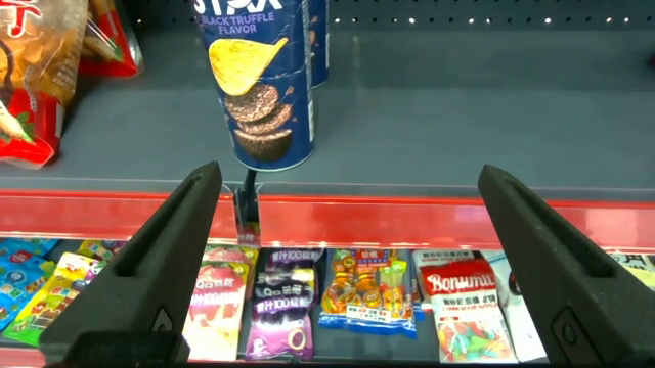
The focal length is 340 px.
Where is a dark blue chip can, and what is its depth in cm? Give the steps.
Location: (260, 87)
Edge pixels: (217, 86), (312, 83)
Apparent span = √((312 − 217)² + (86 − 83)²) = 95 px
Physical span ≈ 6.2 cm
Depth = focal length × physical span / apparent span = 340 × 6.2 / 95 = 22.2 cm
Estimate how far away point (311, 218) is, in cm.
24.9
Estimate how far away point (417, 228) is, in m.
0.25
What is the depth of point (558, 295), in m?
0.08
